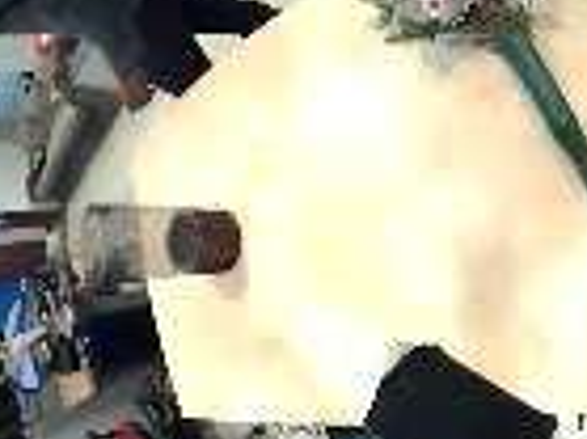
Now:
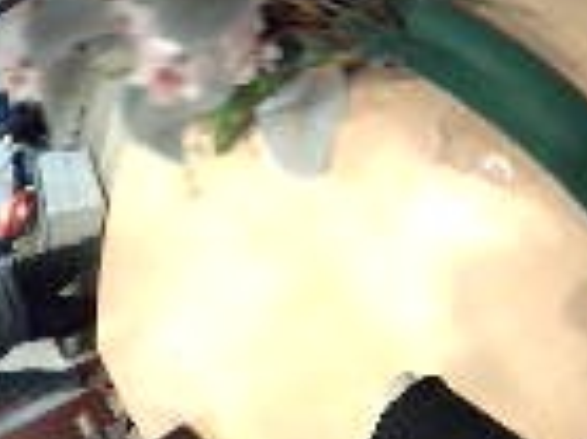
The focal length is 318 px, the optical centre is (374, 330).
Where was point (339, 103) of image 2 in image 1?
[465, 51]
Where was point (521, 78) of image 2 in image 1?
[537, 69]
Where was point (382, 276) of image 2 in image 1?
[452, 124]
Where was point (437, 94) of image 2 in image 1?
[506, 66]
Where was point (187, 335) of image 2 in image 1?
[286, 134]
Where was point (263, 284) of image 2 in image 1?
[379, 112]
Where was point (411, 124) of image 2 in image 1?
[489, 73]
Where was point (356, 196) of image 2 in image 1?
[455, 89]
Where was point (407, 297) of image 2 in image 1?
[460, 135]
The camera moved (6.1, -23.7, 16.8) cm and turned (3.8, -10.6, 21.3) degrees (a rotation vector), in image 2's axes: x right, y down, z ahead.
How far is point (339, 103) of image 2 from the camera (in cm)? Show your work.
In image 1: (465, 51)
Lens distortion: too large to triangulate
Depth ≈ 15.7 cm
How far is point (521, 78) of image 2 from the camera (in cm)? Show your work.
In image 1: (537, 69)
Lens distortion: too large to triangulate
Depth ≈ 8.6 cm
